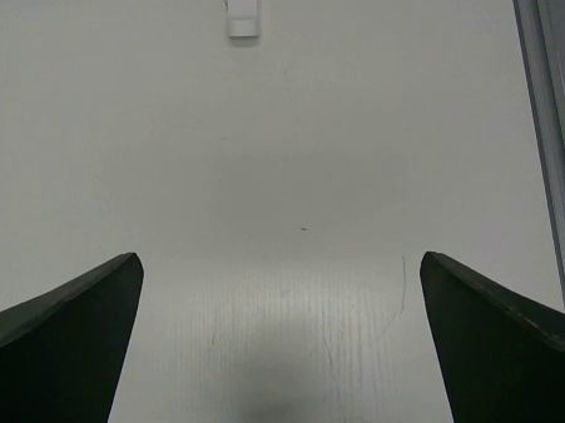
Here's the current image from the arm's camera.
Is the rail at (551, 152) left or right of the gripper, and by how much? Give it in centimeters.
right by 25.5
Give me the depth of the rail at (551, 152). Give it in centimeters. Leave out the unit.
45.9
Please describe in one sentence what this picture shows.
The picture shows a pale, lightly marked surface between dark gripper fingers, with a small white rectangular object at the top edge and a grey metallic strip along the right side.
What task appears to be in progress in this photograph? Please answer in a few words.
No clear task; gripper holding nothing
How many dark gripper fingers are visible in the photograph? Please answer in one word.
Two
